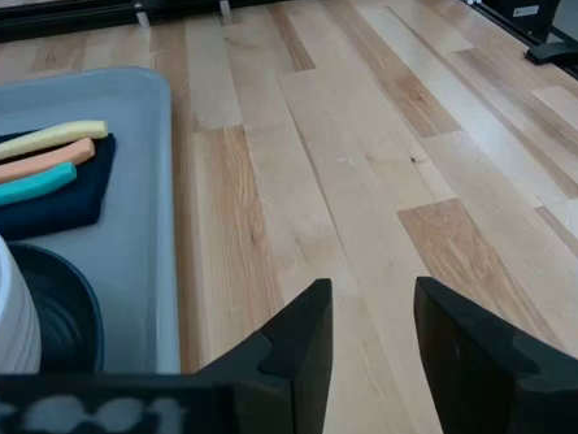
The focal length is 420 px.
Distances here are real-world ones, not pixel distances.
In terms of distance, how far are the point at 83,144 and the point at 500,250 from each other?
0.32 metres

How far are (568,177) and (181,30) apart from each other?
0.48m

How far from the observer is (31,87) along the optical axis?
1.403ft

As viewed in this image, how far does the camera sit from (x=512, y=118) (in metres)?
0.34

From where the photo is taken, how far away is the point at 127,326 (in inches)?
9.60

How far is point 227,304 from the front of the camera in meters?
0.25

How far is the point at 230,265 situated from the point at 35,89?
298 millimetres

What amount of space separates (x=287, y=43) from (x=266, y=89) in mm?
106

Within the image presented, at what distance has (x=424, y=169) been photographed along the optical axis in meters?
0.31

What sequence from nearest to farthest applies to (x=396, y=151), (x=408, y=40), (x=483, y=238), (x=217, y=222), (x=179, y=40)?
(x=483, y=238)
(x=217, y=222)
(x=396, y=151)
(x=408, y=40)
(x=179, y=40)

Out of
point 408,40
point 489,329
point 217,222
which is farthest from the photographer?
point 408,40

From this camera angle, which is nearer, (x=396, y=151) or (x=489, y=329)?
(x=489, y=329)

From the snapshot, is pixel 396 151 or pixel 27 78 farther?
pixel 27 78

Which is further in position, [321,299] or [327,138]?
[327,138]

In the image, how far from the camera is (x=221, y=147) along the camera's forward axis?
1.183 feet

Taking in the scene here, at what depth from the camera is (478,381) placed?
66 millimetres

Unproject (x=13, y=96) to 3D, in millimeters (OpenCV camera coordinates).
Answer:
(-257, -113, 427)

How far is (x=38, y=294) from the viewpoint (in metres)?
0.24

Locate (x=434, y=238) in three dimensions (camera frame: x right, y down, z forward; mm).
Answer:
(94, 14, 262)

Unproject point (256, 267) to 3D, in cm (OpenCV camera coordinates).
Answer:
(-1.9, 3.1, 26.5)

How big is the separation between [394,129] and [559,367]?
12.38 inches

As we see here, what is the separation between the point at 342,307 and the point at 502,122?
0.23 meters

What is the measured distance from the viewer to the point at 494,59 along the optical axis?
16.58 inches
